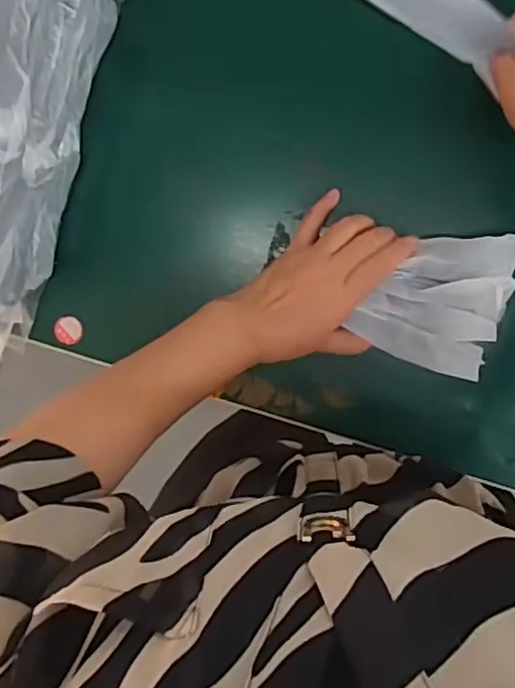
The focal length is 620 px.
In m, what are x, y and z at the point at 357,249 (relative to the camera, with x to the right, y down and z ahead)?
(0.075, -0.074, 0.461)

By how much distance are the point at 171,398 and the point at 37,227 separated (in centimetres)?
18.7

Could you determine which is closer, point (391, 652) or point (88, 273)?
point (391, 652)

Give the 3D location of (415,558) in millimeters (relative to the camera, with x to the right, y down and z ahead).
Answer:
(64, 83, 256)

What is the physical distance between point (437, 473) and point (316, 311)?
0.14 meters

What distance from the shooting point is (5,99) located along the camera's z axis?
0.38 metres

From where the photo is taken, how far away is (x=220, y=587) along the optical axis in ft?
0.84

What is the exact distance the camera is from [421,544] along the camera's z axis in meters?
0.27

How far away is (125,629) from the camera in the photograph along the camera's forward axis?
0.25m

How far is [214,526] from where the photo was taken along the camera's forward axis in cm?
29.9

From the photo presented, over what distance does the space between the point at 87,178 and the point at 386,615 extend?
44.8 centimetres

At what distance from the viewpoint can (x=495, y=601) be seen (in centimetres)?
24.2

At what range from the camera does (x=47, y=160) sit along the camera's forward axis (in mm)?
461

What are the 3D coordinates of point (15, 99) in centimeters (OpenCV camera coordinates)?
(-15.2, -15.7, 38.5)

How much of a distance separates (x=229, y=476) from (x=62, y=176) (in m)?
0.27

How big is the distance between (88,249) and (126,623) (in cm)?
42.1

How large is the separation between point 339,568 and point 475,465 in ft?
1.05

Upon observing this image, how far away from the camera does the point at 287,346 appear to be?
1.537ft

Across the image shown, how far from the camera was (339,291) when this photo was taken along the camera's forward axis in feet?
1.51
